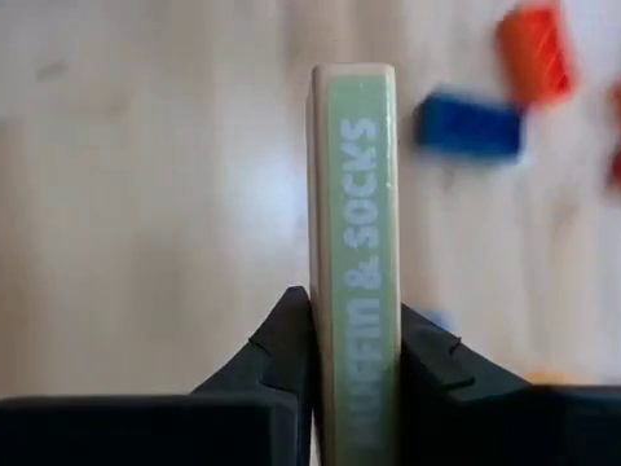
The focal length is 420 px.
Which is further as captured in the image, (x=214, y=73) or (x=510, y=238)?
(x=510, y=238)

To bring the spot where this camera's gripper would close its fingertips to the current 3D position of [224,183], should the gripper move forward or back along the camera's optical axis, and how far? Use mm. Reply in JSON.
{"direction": "forward", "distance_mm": 120}

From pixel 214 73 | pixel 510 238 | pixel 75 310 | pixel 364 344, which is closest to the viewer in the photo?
pixel 364 344

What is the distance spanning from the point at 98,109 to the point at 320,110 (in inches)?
7.37

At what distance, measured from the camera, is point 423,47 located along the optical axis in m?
0.266

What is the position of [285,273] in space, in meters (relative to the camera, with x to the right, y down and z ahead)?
(-0.014, 0.023, 0.236)

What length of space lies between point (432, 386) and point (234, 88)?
0.210 metres

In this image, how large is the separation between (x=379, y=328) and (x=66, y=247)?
19.2 cm

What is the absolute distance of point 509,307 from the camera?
0.896ft

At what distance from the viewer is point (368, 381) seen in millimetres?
70

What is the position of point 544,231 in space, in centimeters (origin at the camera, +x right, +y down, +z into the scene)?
(15.8, -0.1, 28.4)

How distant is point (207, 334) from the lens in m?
0.223

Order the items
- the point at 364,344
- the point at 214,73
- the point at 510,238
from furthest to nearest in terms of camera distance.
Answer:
the point at 510,238
the point at 214,73
the point at 364,344

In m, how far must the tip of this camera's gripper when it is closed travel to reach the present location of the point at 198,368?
0.142

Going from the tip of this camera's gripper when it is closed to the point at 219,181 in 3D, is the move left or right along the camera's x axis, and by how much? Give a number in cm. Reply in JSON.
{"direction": "left", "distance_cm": 5.9}

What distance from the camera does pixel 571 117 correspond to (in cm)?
29.5

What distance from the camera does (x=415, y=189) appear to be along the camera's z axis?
0.852ft

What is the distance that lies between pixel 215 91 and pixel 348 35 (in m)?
0.089

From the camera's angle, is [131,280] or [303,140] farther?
[303,140]

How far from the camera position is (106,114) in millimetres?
215

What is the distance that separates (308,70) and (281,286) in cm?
12.7

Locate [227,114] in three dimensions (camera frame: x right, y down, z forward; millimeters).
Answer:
(-46, -66, 232)

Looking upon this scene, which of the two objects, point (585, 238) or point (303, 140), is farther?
point (585, 238)

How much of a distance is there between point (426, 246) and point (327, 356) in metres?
0.202

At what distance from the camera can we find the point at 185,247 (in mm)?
222

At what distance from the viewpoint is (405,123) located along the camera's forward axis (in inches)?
10.25

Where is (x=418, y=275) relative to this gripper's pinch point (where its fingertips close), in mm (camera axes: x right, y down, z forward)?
(57, 7, 148)
